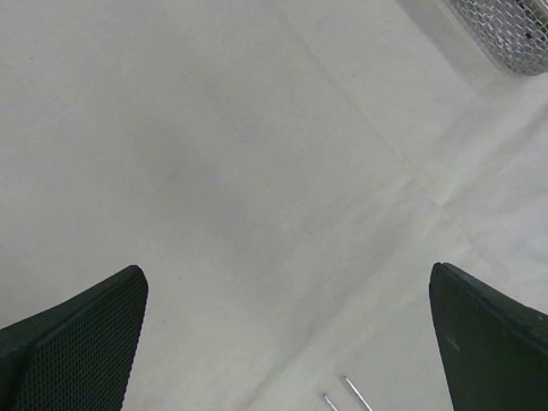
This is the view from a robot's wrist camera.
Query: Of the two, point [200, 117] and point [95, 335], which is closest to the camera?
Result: Point [95, 335].
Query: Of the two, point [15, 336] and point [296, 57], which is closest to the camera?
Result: Point [15, 336].
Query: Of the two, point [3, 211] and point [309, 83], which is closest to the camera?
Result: Point [3, 211].
